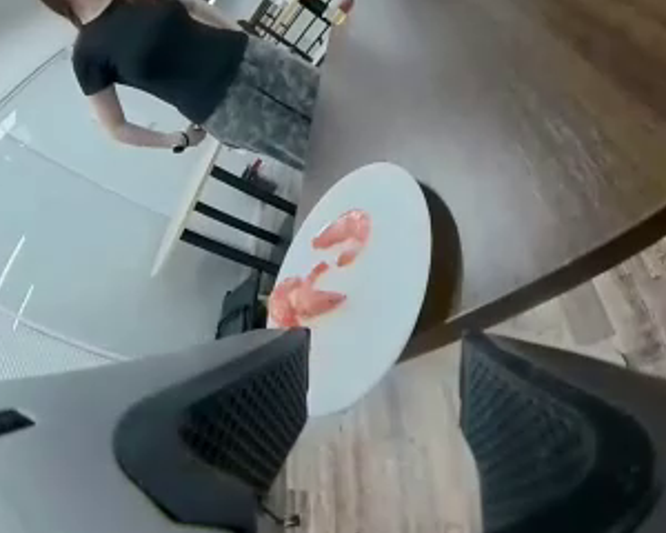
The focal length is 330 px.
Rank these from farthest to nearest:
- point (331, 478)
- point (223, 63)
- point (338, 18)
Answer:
point (331, 478), point (223, 63), point (338, 18)

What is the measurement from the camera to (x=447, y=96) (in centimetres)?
19.3

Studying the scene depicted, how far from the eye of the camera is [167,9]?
775mm

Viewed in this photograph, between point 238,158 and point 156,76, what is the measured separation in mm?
2364

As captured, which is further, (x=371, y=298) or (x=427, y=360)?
(x=427, y=360)

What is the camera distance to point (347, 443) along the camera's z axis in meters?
1.373

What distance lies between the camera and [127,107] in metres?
2.688

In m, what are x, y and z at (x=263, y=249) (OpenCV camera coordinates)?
(-0.553, -0.121, 2.695)

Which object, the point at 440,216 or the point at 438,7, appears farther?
the point at 438,7

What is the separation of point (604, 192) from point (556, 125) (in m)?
0.043

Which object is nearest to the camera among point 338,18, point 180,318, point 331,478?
point 338,18

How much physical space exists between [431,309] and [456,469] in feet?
3.362

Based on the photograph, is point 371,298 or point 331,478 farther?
point 331,478

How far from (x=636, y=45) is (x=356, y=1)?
0.625 meters

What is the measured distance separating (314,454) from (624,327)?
1359mm

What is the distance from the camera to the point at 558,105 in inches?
4.70

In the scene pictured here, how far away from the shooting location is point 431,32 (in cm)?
23.7

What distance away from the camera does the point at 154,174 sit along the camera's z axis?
104.98 inches

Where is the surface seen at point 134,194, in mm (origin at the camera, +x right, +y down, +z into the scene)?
(-1587, -494, 2497)

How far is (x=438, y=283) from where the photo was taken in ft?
0.520

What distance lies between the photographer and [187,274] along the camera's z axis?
2.540 m

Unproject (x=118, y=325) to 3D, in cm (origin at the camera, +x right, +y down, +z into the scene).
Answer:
(-137.7, 43.0, 210.8)

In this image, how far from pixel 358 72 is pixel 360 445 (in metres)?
1.331
